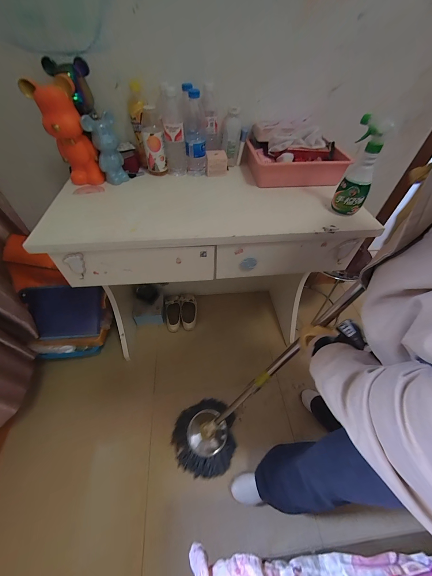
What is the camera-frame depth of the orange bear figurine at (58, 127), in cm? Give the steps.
Opposite edges: (44, 84), (101, 184)
Real size across the view ≈ 33.2 cm
Size in pixels = √((101 - 44)² + (184 - 84)²) = 115 px
Focal length ≈ 220 px
Depth = focal length · real size / size in pixels = 220 · 33.2 / 115 = 63.5 cm
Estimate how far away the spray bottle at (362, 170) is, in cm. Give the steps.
Opposite edges: (371, 114), (335, 213)
Real size across the view ≈ 27.0 cm
Size in pixels = √((371 - 335)² + (213 - 114)²) = 105 px
Depth = focal length · real size / size in pixels = 220 · 27.0 / 105 = 56.6 cm
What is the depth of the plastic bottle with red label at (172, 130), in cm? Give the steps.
Opposite edges: (168, 85), (178, 175)
Real size across the view ≈ 29.0 cm
Size in pixels = √((178 - 168)² + (175 - 85)²) = 91 px
Depth = focal length · real size / size in pixels = 220 · 29.0 / 91 = 70.1 cm
